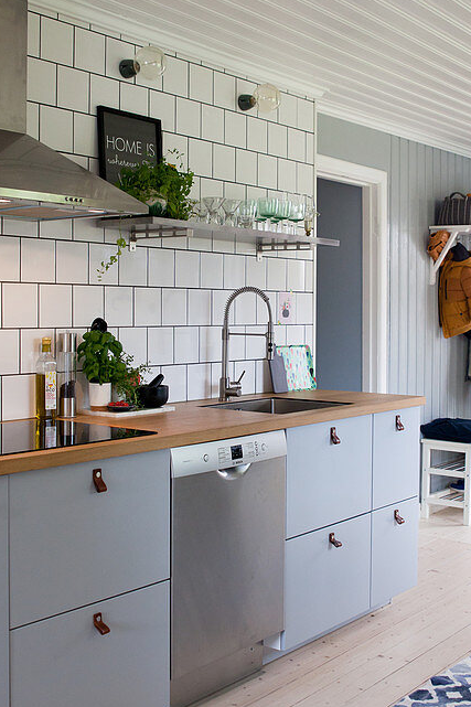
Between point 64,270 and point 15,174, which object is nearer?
point 15,174

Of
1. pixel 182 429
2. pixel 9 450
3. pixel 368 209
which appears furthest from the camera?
pixel 368 209

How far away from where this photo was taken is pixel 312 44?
12.5ft

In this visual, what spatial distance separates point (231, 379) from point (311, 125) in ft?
4.71

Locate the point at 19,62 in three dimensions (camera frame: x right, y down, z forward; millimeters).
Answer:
(-690, -930, 2813)

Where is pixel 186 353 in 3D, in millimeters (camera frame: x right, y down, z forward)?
(-204, -2, 3745)

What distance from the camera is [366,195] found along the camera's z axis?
545 cm

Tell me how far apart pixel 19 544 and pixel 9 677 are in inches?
13.4

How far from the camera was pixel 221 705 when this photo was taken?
301 centimetres

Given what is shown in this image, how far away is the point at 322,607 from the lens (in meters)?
3.50

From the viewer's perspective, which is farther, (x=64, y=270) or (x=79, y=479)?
(x=64, y=270)

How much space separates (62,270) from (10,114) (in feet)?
2.08

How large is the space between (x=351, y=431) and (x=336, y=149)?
204cm

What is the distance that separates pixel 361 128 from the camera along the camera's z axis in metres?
5.23

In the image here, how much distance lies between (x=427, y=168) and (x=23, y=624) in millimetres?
4458

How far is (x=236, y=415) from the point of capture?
10.7 feet

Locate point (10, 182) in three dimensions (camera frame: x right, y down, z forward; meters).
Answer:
(-0.63, -0.48, 2.49)

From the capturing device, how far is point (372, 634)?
3.67 m

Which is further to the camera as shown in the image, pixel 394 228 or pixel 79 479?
pixel 394 228

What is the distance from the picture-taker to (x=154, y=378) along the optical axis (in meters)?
3.45

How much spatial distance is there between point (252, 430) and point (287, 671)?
939 mm

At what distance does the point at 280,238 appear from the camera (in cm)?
394

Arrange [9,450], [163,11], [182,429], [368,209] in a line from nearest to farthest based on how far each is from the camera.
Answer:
[9,450]
[182,429]
[163,11]
[368,209]
